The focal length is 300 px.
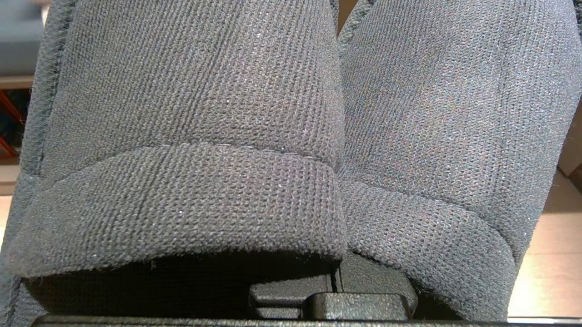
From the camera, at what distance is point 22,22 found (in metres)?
0.694

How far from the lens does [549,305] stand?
71.5cm

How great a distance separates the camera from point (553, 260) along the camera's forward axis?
789 mm

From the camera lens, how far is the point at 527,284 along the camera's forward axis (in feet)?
2.459

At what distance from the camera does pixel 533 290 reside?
739mm

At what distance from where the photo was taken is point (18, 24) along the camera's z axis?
0.688 m

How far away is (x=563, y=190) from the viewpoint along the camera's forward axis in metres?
0.931

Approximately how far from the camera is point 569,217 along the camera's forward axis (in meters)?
0.872
